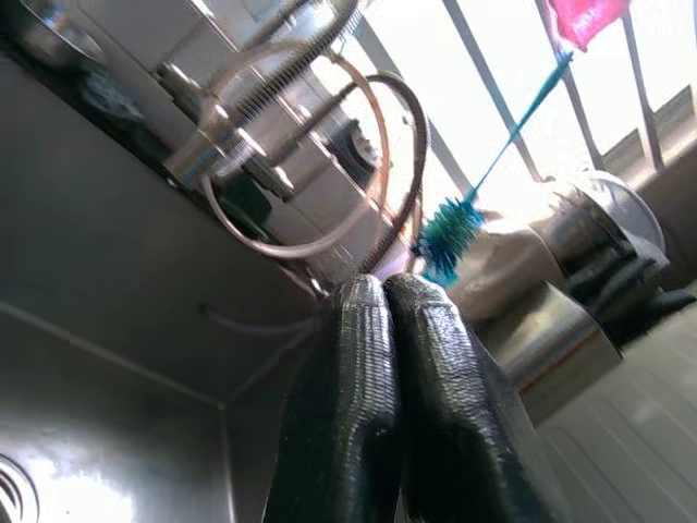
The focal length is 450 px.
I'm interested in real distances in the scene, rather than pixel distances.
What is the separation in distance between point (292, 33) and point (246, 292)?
0.299 m

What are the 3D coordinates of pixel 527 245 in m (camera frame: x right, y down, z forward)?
(0.226, -0.018, 0.561)

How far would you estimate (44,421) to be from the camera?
0.409 m

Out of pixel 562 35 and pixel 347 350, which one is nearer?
pixel 347 350

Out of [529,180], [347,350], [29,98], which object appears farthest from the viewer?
[529,180]

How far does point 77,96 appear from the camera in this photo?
37.6cm

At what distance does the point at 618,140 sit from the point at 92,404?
35.46 inches

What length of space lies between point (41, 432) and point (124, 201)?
0.233 m

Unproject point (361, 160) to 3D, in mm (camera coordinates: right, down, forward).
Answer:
(10, -138, 601)

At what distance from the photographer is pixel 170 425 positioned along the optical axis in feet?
1.734

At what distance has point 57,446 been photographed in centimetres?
40.3

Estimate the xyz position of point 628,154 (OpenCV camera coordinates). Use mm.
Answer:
(509, -195, 792)

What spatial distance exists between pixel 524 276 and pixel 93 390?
53.5 cm

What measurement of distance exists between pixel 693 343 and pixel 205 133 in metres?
0.781

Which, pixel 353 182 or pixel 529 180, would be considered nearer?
pixel 353 182

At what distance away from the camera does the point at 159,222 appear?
1.506 ft

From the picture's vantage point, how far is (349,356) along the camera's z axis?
6.3 centimetres

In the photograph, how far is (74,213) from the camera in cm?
42.5

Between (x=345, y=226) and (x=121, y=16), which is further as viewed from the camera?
(x=345, y=226)

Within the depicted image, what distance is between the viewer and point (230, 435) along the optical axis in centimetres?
56.5

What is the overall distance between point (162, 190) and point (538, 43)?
53.9cm

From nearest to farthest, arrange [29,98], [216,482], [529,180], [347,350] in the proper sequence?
[347,350] < [29,98] < [216,482] < [529,180]

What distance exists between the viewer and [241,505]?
492 millimetres
